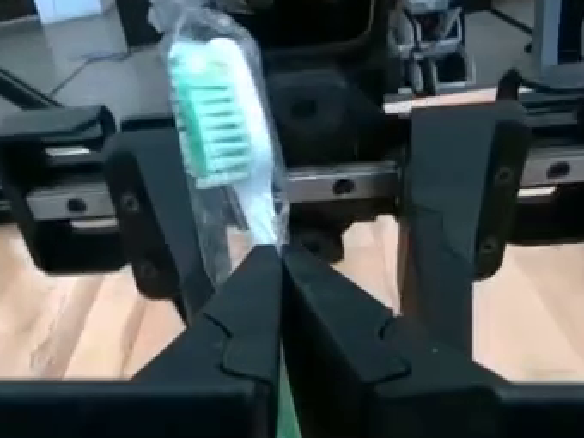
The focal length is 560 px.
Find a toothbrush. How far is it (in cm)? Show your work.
Position in the image: (217, 100)
Opposite edges: (182, 153), (270, 135)
Span in pixels = √((270 - 182)² + (153 - 135)²) = 90 px
Physical span ≈ 2.0 cm
Distance from the camera = focal length · physical span / span in pixels = 560 · 2.0 / 90 = 12.4 cm
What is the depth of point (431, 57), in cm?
240.5
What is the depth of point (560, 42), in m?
2.34
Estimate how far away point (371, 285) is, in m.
0.41
